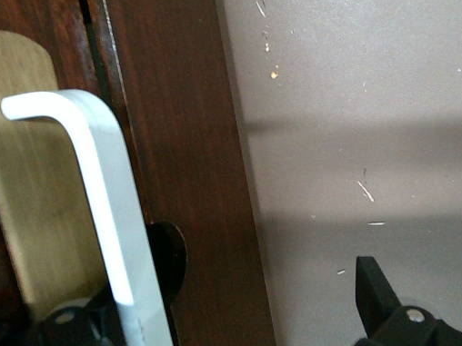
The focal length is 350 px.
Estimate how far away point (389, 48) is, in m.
0.21
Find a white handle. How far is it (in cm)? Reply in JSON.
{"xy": [88, 121], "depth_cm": 10.1}
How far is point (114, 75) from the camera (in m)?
0.15
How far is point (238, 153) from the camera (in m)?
0.25
